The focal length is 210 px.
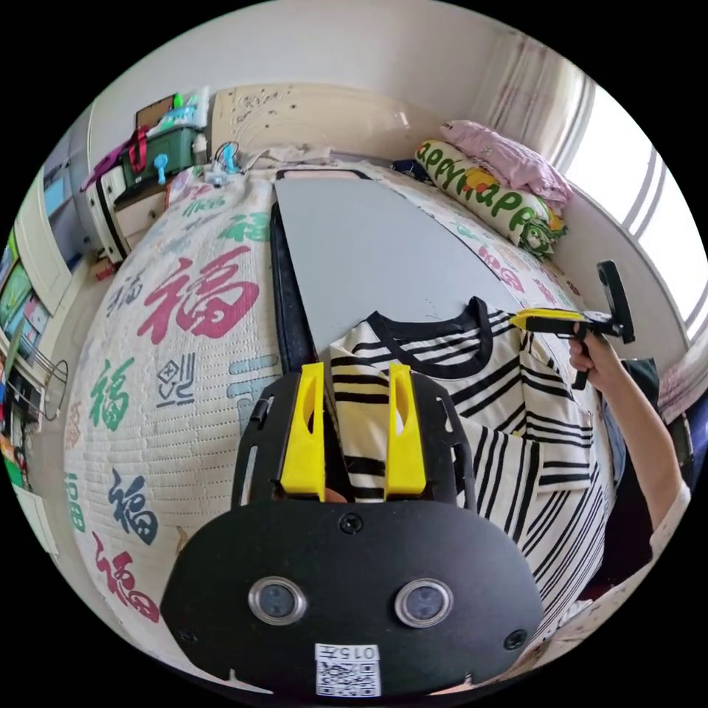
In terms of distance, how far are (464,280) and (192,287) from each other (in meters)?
0.578

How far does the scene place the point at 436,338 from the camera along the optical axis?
1.018 ft

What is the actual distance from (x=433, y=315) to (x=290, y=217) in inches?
17.42

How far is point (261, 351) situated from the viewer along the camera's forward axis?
262 mm

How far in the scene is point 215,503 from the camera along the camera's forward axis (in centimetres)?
15.7

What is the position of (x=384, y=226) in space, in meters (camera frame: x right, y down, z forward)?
(0.080, -0.373, 0.502)

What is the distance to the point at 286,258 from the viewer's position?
357 millimetres

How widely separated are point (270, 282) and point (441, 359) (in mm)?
311

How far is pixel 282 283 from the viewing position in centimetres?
32.0

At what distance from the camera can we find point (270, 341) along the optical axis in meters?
0.273

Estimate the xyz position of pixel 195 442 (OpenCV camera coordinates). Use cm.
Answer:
(-18.4, 9.4, 18.4)

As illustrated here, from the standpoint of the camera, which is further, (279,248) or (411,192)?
(411,192)

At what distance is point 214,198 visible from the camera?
56.1 cm

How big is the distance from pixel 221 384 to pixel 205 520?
16.2cm

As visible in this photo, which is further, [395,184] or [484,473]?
[395,184]

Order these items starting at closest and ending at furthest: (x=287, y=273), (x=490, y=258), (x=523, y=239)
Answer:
(x=287, y=273) → (x=490, y=258) → (x=523, y=239)

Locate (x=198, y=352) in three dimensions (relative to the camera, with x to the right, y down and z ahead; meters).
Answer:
(-0.221, -0.011, 0.240)

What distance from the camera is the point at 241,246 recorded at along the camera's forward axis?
14.94 inches

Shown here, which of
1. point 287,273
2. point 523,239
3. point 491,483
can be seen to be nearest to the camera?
point 491,483

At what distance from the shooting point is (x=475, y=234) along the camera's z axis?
71.4 centimetres

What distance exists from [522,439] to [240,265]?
579 millimetres

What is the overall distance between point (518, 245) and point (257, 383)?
1506 mm

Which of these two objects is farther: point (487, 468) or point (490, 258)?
point (490, 258)
